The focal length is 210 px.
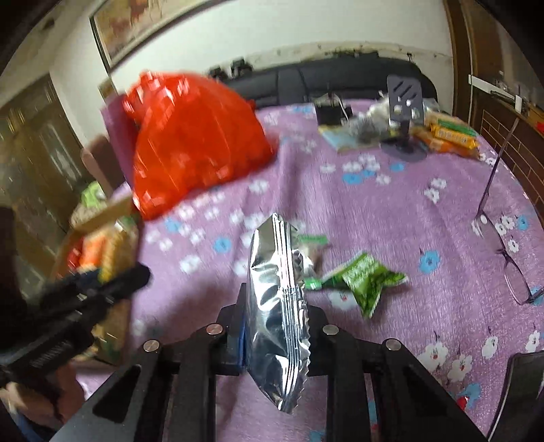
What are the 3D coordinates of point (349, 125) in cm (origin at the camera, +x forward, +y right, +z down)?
(30.2, 13.8, -18.6)

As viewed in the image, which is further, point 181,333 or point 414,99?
point 414,99

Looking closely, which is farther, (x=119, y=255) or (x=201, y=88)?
(x=201, y=88)

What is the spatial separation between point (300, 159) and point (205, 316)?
9.73 inches

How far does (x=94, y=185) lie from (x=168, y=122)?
188.9 centimetres

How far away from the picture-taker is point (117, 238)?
0.388 ft

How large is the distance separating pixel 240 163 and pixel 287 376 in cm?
28.4

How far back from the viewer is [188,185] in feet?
0.976

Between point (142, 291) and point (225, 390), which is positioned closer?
point (225, 390)

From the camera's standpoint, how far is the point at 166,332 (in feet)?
0.572

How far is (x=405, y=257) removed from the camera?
16.3 centimetres

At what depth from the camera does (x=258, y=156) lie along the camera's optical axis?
1.003 ft

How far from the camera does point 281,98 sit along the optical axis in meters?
1.142

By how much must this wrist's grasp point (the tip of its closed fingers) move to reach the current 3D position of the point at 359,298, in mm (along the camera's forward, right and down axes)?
(1, 62, 7)

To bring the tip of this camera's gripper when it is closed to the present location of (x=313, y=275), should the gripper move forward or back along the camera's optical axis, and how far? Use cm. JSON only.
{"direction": "forward", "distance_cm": 4.3}

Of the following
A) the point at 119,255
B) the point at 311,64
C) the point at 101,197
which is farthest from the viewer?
the point at 101,197

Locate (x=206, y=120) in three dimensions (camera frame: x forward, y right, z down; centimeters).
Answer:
(25.8, -8.9, -16.4)

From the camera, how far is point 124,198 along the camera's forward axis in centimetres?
32.8

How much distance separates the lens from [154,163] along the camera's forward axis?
0.874 ft

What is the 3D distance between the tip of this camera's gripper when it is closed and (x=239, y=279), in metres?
0.073

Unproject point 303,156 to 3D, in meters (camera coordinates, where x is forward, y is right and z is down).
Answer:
(0.304, 0.054, -0.121)

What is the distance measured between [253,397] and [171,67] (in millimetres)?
2147

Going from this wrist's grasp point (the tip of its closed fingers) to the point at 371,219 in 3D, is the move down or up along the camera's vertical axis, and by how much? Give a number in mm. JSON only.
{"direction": "up", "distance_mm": 52}

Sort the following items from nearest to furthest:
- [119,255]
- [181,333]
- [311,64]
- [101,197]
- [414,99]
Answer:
[119,255] → [181,333] → [414,99] → [311,64] → [101,197]

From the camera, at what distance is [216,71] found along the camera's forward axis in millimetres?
1211

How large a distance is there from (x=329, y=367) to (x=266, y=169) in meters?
0.283

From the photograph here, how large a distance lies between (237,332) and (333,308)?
4.09 inches
